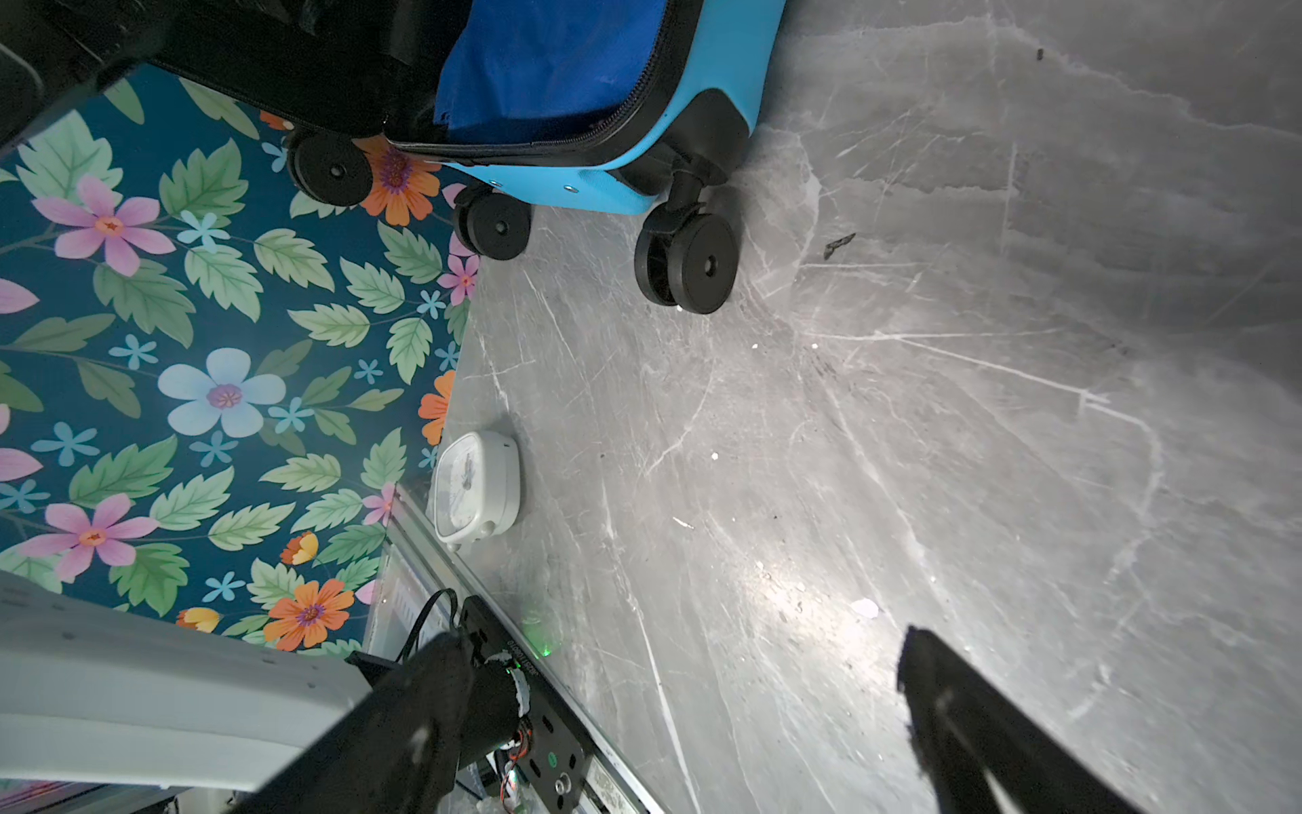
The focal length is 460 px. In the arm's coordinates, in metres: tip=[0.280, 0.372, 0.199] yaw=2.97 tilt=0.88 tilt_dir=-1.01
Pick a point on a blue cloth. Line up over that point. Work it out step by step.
Blue cloth: at (544, 63)
Spot straight below the gripper: (900, 540)
Gap right in the picture ≈ -0.203 m
Gap up in the picture ≈ 0.313 m
Picture right, in the arm's axes = (cos(yaw), sin(yaw)) = (cos(2.97), sin(2.97)) = (-0.985, 0.171)
Picture up, in the arm's axes = (-sin(yaw), cos(yaw)) = (-0.171, -0.985)
Move = gap right × picture right + gap up × picture up = -0.203 × (-0.985, 0.171) + 0.313 × (-0.171, -0.985) = (0.146, -0.343) m
Goal = tip + move = (0.280, 0.372) + (0.146, -0.343) = (0.426, 0.029) m
Length of the move = √(0.146² + (-0.343)²) = 0.373 m
Lined up to begin with (within 0.02 m)? 0.373 ≥ 0.02, so no
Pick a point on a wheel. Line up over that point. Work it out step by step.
Wheel: at (702, 247)
Spot straight below the gripper: (900, 540)
Gap right in the picture ≈ -0.088 m
Gap up in the picture ≈ 0.157 m
Picture right, in the arm's axes = (cos(yaw), sin(yaw)) = (cos(2.97), sin(2.97)) = (-0.985, 0.171)
Picture up, in the arm's axes = (-sin(yaw), cos(yaw)) = (-0.171, -0.985)
Move = gap right × picture right + gap up × picture up = -0.088 × (-0.985, 0.171) + 0.157 × (-0.171, -0.985) = (0.060, -0.170) m
Goal = tip + move = (0.280, 0.372) + (0.060, -0.170) = (0.340, 0.202) m
Length of the move = √(0.060² + (-0.170)²) = 0.180 m
Lined up to begin with (within 0.02 m)? 0.180 ≥ 0.02, so no
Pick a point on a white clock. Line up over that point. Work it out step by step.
White clock: at (477, 476)
Spot straight below the gripper: (900, 540)
Gap right in the picture ≈ -0.338 m
Gap up in the picture ≈ 0.027 m
Picture right, in the arm's axes = (cos(yaw), sin(yaw)) = (cos(2.97), sin(2.97)) = (-0.985, 0.171)
Picture up, in the arm's axes = (-sin(yaw), cos(yaw)) = (-0.171, -0.985)
Move = gap right × picture right + gap up × picture up = -0.338 × (-0.985, 0.171) + 0.027 × (-0.171, -0.985) = (0.328, -0.084) m
Goal = tip + move = (0.280, 0.372) + (0.328, -0.084) = (0.608, 0.288) m
Length of the move = √(0.328² + (-0.084)²) = 0.339 m
Lined up to begin with (within 0.02 m)? 0.339 ≥ 0.02, so no
